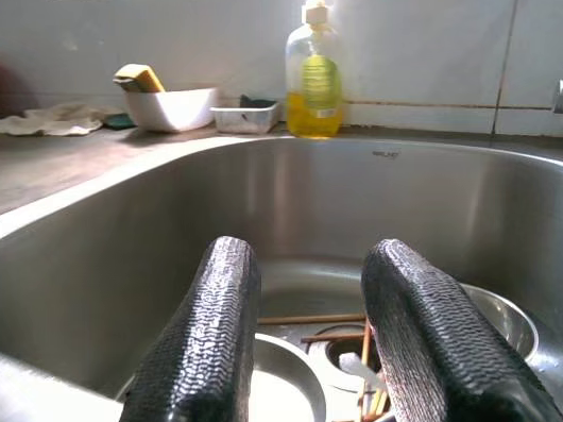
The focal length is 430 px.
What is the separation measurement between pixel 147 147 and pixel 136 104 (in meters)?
0.087

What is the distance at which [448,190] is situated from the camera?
510mm

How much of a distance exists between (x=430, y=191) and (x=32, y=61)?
0.752m

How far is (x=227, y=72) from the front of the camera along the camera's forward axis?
2.114 feet

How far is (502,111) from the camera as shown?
1.722 feet

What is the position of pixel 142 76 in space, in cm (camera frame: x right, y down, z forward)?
(-17.7, -17.2, 55.3)

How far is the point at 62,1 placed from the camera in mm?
739

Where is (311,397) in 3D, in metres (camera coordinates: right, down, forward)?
(0.027, 0.167, 0.386)

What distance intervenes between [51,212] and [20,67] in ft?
2.127

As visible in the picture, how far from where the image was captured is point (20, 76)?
2.726 feet

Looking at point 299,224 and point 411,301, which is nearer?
point 411,301

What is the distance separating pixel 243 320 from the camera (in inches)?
2.75

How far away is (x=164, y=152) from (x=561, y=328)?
0.445 metres

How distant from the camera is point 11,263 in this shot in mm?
294

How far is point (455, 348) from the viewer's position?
63 millimetres

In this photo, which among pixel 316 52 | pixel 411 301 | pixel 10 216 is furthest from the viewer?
pixel 316 52

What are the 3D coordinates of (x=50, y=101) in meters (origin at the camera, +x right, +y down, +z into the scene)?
(-0.441, -0.209, 0.821)

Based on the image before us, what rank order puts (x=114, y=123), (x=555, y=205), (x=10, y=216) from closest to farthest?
(x=10, y=216)
(x=555, y=205)
(x=114, y=123)

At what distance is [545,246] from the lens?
17.13 inches

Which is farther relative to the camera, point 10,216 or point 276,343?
point 276,343

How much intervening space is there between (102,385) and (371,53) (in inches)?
18.97

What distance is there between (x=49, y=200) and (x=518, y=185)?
1.492ft
